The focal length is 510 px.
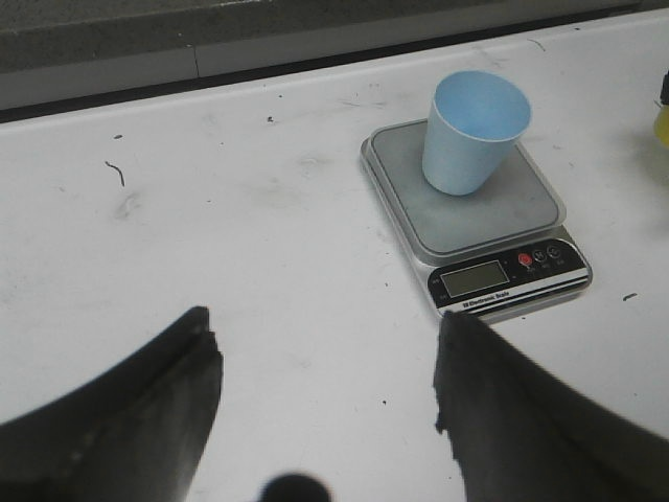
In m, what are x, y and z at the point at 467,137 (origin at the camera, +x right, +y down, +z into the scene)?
(0.095, -0.065, 0.369)

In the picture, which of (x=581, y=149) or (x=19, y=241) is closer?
(x=19, y=241)

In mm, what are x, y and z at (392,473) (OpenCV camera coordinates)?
(39, 169, 355)

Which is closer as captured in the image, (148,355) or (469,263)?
(148,355)

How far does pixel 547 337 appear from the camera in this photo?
0.42 meters

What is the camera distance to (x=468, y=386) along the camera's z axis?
0.334ft

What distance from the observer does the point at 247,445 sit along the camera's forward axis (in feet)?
1.17

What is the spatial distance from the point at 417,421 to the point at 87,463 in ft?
1.12

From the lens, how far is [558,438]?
7.3cm

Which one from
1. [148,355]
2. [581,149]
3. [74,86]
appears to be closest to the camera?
[148,355]

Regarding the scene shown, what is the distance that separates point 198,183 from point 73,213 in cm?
10.7

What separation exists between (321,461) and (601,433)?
316mm

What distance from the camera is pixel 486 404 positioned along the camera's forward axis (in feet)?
0.31

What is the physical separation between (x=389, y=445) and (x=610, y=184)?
0.35 metres

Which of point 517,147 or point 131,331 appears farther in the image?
point 517,147

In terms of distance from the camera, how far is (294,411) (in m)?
0.37

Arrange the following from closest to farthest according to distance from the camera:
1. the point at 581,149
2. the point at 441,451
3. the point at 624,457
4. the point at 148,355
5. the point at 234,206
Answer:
the point at 624,457, the point at 148,355, the point at 441,451, the point at 234,206, the point at 581,149

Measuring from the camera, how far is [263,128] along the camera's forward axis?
1.703 feet

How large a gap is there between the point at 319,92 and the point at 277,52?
6.0cm

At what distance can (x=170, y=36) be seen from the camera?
0.47m

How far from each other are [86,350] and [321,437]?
0.18 meters

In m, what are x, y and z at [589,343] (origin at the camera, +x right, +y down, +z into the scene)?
(0.207, 0.094, 0.421)

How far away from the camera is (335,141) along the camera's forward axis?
0.52 meters
